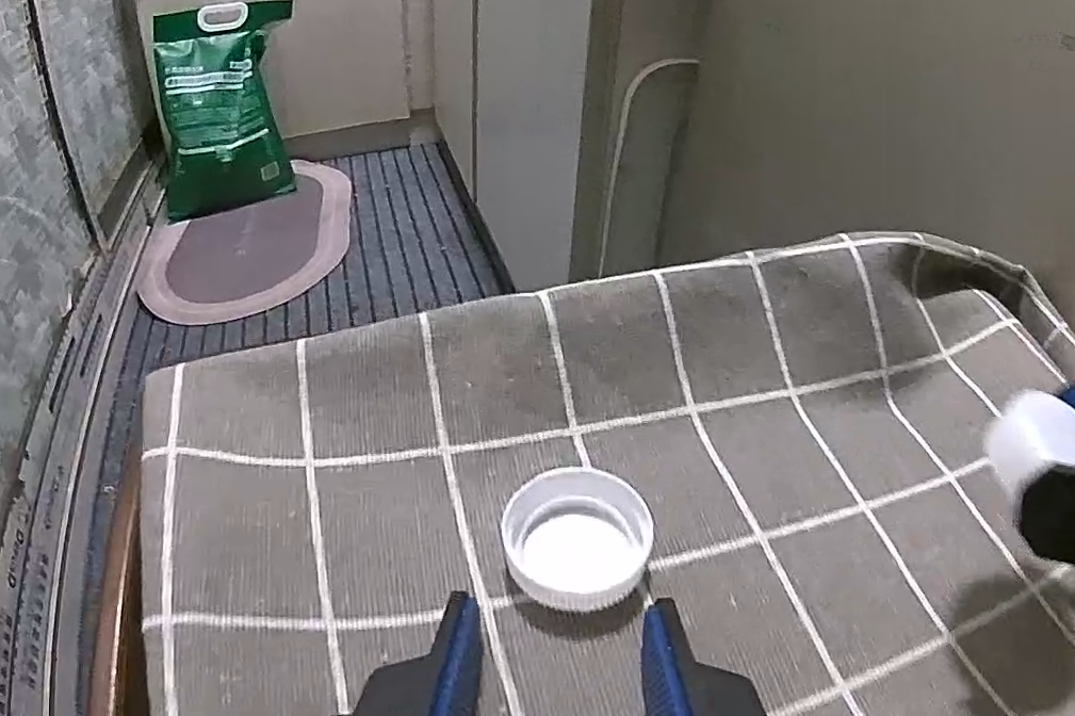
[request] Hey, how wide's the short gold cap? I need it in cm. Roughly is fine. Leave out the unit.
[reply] Short gold cap not visible
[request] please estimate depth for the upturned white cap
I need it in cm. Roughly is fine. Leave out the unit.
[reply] 14
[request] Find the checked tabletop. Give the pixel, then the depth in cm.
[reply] x=830, y=384, 18 centimetres
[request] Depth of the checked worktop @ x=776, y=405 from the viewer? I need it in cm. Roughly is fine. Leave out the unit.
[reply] 18
